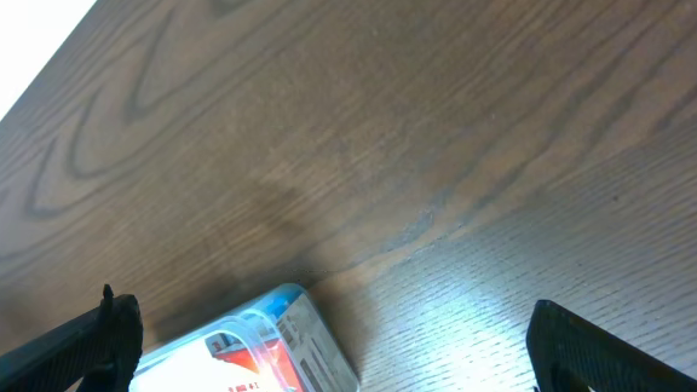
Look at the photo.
pixel (51, 61) or pixel (533, 201) nearer camera = Pixel (533, 201).
pixel (489, 57) depth from viewpoint = 25.8 cm.
pixel (51, 61) to pixel (73, 347) dist = 43.1 cm.
pixel (73, 347) depth (from camera) = 7.2 cm.
less depth (pixel (7, 350) vs pixel (565, 15)) = Pixel (565, 15).
range to pixel (59, 290) = 43.7 cm.
